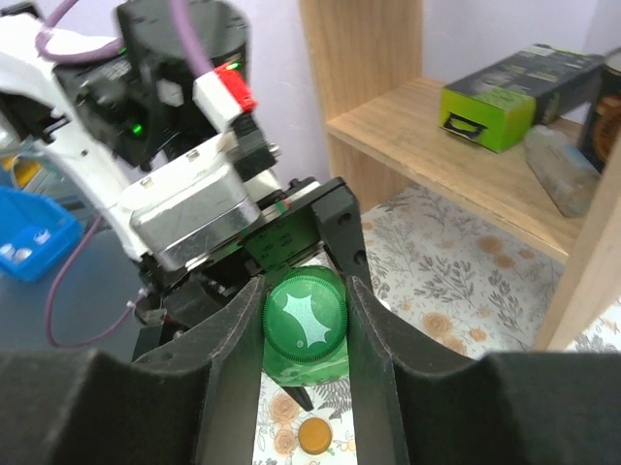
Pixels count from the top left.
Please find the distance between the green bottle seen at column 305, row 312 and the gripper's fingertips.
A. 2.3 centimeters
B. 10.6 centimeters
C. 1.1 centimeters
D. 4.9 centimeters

A

